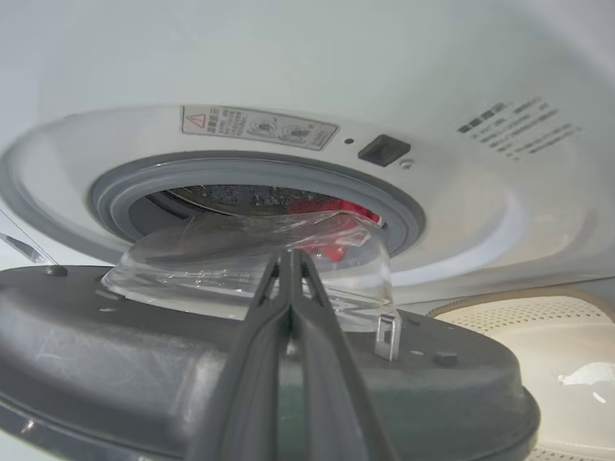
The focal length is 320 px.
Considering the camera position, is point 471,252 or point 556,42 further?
point 471,252

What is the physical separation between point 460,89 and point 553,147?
2.25 inches

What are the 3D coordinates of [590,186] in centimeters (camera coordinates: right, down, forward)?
(14.0, -2.2, 16.8)

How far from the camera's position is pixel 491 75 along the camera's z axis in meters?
0.112

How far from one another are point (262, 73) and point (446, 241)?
212 millimetres

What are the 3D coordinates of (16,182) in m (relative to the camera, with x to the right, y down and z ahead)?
(-0.209, -0.035, 0.210)

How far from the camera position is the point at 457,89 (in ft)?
0.391

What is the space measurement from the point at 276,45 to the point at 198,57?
3.0 centimetres

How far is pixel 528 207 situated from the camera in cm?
19.9

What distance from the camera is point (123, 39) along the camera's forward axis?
4.28 inches

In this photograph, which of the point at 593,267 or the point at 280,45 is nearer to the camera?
the point at 280,45

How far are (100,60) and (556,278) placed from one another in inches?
15.75

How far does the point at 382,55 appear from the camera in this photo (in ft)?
0.355

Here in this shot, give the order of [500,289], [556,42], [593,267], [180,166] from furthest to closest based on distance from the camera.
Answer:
[500,289]
[593,267]
[180,166]
[556,42]

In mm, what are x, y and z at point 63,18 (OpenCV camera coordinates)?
(-81, -71, 101)

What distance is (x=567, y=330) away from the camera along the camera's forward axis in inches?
16.52

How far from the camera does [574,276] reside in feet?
1.039

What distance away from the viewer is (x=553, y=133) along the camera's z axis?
135mm

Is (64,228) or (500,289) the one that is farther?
(500,289)

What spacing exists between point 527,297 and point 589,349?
0.146 meters

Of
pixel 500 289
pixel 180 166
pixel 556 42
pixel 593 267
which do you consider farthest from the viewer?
pixel 500 289

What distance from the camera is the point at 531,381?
46.9cm

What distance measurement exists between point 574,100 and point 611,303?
316mm
